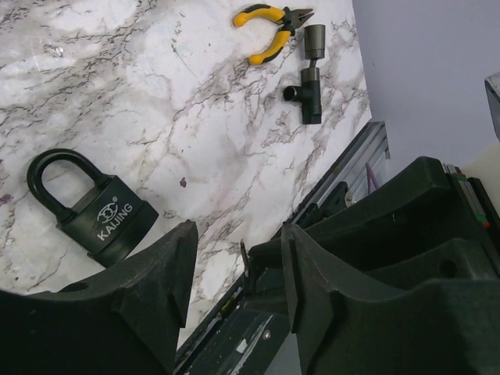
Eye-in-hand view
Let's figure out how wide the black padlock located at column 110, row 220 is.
approx. 48 mm
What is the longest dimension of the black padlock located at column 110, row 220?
approx. 88 mm
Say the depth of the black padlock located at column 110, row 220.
approx. 218 mm
